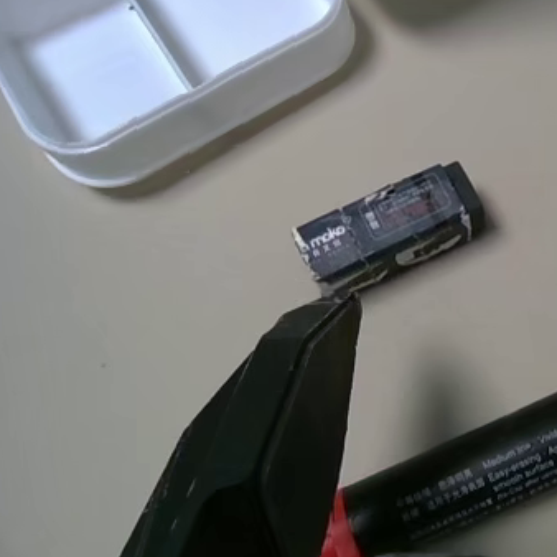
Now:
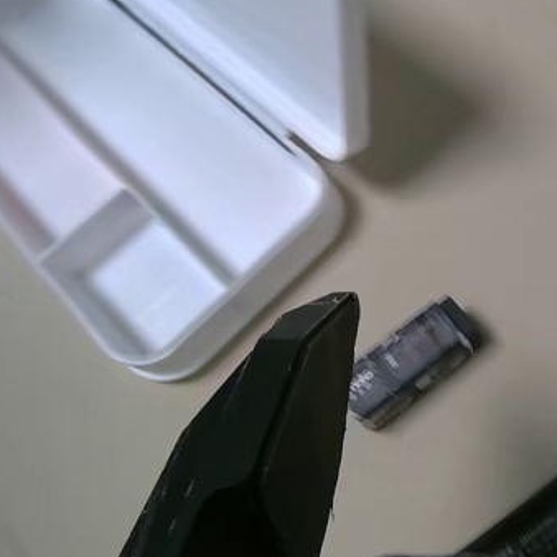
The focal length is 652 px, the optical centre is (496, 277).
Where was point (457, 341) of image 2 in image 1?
[455, 214]
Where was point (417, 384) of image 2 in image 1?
[397, 257]
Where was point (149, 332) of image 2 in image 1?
[83, 119]
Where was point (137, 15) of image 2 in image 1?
out of view
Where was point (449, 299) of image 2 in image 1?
[456, 163]
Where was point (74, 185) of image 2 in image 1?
out of view
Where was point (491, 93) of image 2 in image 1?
out of view
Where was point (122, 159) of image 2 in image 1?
out of view
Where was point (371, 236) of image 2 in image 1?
[380, 76]
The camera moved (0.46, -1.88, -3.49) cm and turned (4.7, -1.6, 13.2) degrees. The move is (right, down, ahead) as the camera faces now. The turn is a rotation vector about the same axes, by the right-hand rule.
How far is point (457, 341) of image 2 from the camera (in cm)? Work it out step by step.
Match in image 1: (455, 214)
Lens distortion: small
Corrected for the turn = (455, 214) rotated by (-4.7, 1.6, -13.2) degrees = (466, 276)
Shift in y = 276 - 341 = -65 px
Pixels from centre = 276 - 277 = -1 px
Depth = (focal length * move down - pixels from centre * move ahead) / shift = (652 * (-1.88) - (-1) * (-3.49)) / (-65) = (-1225.76 - 3.49) / (-65) = -1229.25 / (-65) = 18.9 cm
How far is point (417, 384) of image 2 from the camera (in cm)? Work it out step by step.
Match in image 1: (397, 257)
Lens distortion: small
Corrected for the turn = (397, 257) rotated by (-4.7, 1.6, -13.2) degrees = (419, 331)
Shift in y = 331 - 384 = -53 px
Pixels from centre = 331 - 277 = 54 px
Depth = (focal length * move down - pixels from centre * move ahead) / shift = (652 * (-1.88) - 54 * (-3.49)) / (-53) = (-1225.76 - (-188.46)) / (-53) = -1037.3 / (-53) = 19.6 cm
